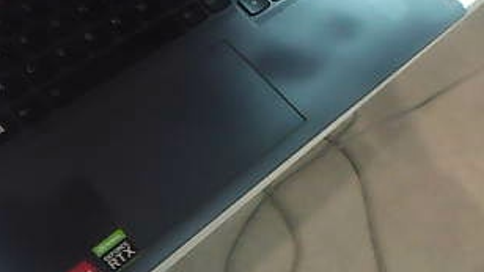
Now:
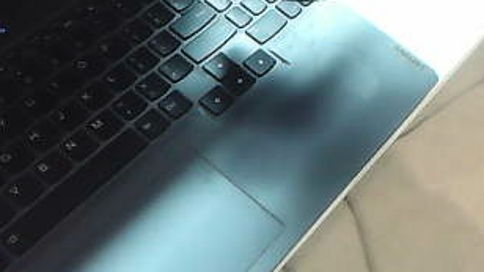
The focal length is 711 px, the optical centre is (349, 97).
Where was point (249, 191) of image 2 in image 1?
[275, 85]
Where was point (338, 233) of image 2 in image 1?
[343, 196]
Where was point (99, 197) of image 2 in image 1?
[137, 68]
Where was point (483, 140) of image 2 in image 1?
out of view
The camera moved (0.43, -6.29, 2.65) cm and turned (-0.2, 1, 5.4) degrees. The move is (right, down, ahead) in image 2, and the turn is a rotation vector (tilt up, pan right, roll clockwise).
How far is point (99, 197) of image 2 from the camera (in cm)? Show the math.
In image 1: (137, 68)
Lens distortion: small
Without the rotation = (137, 68) rotated by (0.2, -1, -5.4) degrees = (121, 86)
Shift in y = 86 − 197 = -111 px
Pixels from centre = 86 − 97 = -11 px
Depth = (focal length × move down − pixels from centre × move ahead) ÷ shift = (711 × (-6.29) − (-11) × 2.65) ÷ (-111) = (-4472.19 − (-29.15)) ÷ (-111) = -4443.04 ÷ (-111) = 40.0 cm
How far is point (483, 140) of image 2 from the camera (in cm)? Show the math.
In image 1: out of view, so can't triangulate
Estimated depth ≈ 141.3 cm
